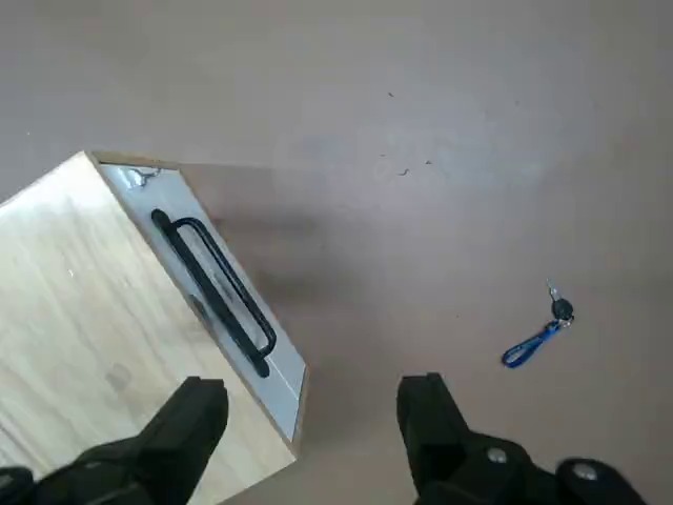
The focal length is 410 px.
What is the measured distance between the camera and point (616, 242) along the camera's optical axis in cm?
56.9

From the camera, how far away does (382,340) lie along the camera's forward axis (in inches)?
23.40

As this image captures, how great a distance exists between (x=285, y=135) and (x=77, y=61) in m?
0.288

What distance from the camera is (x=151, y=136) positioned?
54.4 centimetres

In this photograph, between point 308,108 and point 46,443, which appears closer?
point 46,443

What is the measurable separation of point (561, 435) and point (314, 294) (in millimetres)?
439

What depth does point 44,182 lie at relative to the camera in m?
0.345

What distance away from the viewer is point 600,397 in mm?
610

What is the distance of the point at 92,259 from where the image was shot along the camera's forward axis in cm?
35.6

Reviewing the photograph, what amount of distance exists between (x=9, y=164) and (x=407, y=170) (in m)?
0.541

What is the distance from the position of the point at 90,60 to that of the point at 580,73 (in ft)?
2.112

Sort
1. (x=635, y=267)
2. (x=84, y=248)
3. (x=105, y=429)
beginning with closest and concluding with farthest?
(x=84, y=248), (x=105, y=429), (x=635, y=267)

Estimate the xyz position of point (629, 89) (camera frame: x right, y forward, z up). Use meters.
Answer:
(0.383, 0.534, 0.221)

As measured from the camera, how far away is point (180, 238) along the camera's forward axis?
0.408m

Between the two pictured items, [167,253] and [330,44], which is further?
[330,44]

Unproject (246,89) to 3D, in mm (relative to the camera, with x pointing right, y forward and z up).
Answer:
(-123, 534, 220)

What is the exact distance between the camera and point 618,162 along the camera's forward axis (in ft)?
1.804

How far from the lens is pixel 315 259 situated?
0.574m

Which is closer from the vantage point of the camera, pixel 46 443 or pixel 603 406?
pixel 46 443

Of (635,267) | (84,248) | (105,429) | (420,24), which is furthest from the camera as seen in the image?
(635,267)

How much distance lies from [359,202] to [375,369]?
0.247 meters

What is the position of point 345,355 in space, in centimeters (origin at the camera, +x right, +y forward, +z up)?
(0.8, 59.8, -14.4)

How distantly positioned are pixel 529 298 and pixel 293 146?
39.6cm
